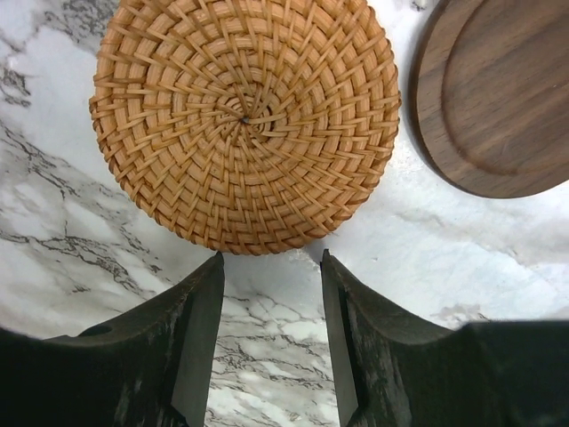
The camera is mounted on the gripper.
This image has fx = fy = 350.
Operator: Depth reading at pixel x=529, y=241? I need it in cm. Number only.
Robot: 15.6
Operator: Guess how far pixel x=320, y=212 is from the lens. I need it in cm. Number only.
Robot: 13.6
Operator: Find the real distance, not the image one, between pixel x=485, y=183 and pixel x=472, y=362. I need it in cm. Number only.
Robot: 12.2
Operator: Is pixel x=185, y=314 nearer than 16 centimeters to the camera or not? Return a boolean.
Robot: True
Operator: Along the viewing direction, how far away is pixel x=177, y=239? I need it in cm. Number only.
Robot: 14.7
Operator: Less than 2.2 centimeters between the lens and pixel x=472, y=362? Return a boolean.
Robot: False
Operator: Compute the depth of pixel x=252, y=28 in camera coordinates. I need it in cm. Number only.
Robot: 11.0
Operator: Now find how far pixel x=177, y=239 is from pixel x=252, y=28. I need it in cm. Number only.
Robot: 8.6
